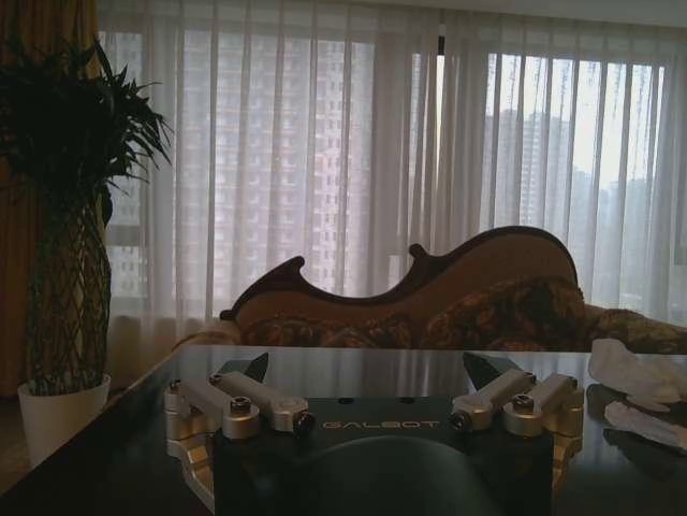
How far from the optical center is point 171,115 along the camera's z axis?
94.98 inches

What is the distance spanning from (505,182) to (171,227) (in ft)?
6.652

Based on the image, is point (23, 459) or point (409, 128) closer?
point (23, 459)

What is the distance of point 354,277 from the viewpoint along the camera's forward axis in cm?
254.6

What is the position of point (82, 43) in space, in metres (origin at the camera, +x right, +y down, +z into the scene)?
(-1.367, -1.137, 2.194)

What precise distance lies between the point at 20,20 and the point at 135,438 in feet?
8.806

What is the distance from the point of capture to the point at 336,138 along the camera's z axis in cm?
249.1

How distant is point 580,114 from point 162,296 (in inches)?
109.02

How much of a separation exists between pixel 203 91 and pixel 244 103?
24.0cm

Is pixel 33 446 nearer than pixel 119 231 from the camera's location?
Yes

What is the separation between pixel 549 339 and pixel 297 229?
1.447 m

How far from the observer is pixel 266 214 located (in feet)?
8.134

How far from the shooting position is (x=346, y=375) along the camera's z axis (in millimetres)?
561

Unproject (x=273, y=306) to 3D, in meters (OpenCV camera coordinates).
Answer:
(-0.314, 0.196, 1.868)

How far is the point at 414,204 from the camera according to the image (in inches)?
101.03

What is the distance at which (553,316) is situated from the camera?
172.4 cm

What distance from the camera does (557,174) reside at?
2.643 meters

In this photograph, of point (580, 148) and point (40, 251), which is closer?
point (40, 251)

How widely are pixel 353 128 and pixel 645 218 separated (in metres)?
1.950

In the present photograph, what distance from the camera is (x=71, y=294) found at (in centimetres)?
173.4

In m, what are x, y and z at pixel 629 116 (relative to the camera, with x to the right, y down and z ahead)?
(1.791, -0.913, 2.644)
